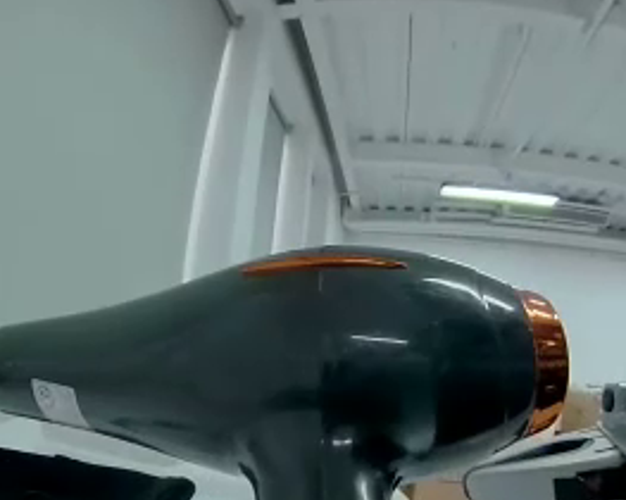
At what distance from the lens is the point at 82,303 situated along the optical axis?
2.887ft

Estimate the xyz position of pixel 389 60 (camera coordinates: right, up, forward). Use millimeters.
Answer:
(511, 1328, 2436)

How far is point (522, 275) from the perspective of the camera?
13.620ft

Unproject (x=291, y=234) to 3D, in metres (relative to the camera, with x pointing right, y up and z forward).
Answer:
(-0.148, 0.110, 2.514)

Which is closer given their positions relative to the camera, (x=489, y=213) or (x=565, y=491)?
(x=565, y=491)

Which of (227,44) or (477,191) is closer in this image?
(227,44)

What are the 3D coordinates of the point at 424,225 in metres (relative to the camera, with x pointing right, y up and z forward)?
(1.379, 0.338, 4.420)

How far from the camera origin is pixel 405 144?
3.397 metres

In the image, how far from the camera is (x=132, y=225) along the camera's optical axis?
1.120 m

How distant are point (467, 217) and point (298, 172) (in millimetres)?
2613

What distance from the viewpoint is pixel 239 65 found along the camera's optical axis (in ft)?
5.577

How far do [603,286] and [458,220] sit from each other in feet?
6.992

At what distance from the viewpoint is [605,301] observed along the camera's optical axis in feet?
12.642

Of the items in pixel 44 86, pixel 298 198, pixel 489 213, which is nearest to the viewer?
pixel 44 86

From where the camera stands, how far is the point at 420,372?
0.302 feet

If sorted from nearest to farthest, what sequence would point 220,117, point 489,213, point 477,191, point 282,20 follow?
point 220,117 → point 282,20 → point 477,191 → point 489,213

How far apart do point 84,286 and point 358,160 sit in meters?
2.929

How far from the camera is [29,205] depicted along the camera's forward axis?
0.725 m

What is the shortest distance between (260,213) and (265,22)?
3.465 feet

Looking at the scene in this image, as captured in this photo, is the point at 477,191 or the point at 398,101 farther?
the point at 477,191

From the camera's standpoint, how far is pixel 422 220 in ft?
14.666

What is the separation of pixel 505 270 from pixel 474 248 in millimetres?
475

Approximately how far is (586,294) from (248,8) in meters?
4.703
